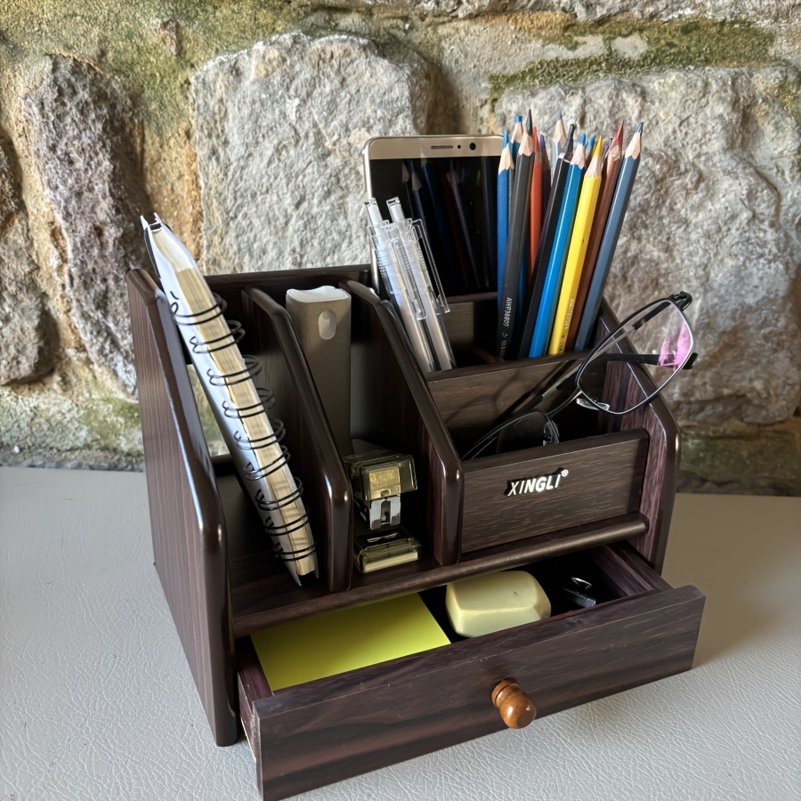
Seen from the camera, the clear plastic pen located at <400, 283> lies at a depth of 587 millimetres.
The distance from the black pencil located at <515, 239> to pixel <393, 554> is 174 millimetres.
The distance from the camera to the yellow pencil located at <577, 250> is 590 millimetres.
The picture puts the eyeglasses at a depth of 607 millimetres.
